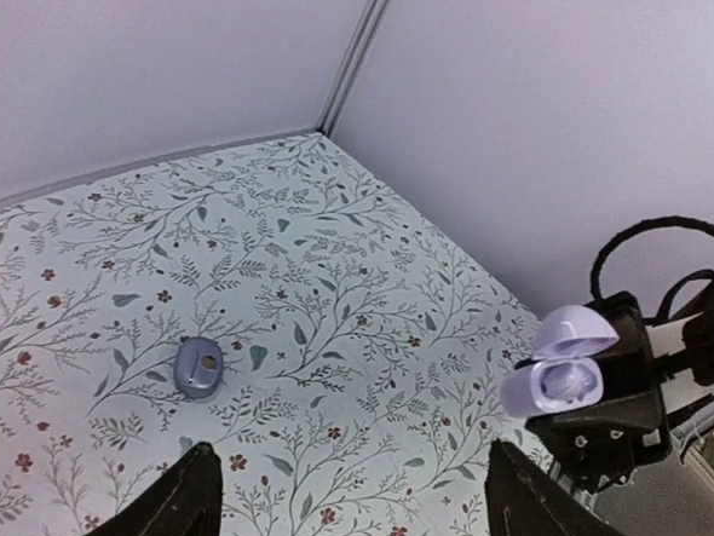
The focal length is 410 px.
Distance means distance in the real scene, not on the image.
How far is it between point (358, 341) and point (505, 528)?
41.7cm

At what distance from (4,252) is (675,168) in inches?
36.87

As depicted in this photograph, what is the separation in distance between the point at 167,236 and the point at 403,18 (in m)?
0.59

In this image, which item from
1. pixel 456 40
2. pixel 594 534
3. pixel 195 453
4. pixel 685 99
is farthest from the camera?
pixel 456 40

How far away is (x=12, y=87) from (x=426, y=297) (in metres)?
0.62

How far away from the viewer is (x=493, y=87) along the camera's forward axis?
0.65m

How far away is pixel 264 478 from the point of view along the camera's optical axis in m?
0.34

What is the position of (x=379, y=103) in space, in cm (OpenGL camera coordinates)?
(4.6, 33.7, -80.1)

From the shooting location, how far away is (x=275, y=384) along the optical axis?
41.1 cm

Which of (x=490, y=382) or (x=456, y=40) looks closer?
(x=490, y=382)

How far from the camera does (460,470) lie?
41.8 cm

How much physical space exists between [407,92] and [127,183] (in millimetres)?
535

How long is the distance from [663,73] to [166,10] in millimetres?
724

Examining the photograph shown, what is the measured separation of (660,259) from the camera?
22.72 inches

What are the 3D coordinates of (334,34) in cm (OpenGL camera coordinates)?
(-4.2, 44.2, -69.8)

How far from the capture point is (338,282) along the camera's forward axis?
0.55 metres

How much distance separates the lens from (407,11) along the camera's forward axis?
687mm

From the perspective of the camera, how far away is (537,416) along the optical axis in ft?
0.49

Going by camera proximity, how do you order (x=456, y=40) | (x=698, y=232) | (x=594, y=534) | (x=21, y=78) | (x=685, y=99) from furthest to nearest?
1. (x=456, y=40)
2. (x=698, y=232)
3. (x=685, y=99)
4. (x=21, y=78)
5. (x=594, y=534)

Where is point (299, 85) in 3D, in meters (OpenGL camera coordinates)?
(-0.110, 0.351, -0.736)

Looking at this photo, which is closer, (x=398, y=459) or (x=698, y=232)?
(x=398, y=459)

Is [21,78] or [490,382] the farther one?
[490,382]

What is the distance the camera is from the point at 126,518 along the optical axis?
0.190ft
